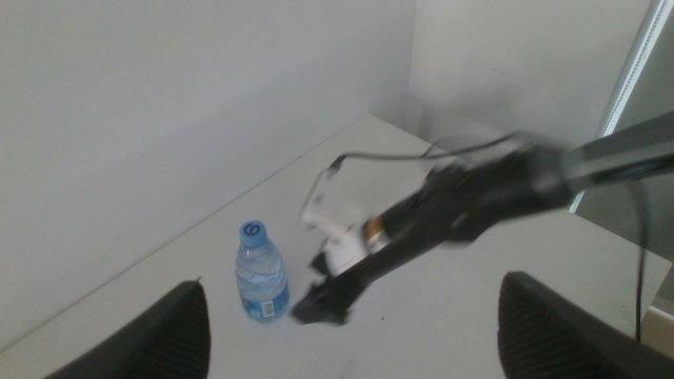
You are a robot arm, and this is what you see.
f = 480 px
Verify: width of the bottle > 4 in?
No.
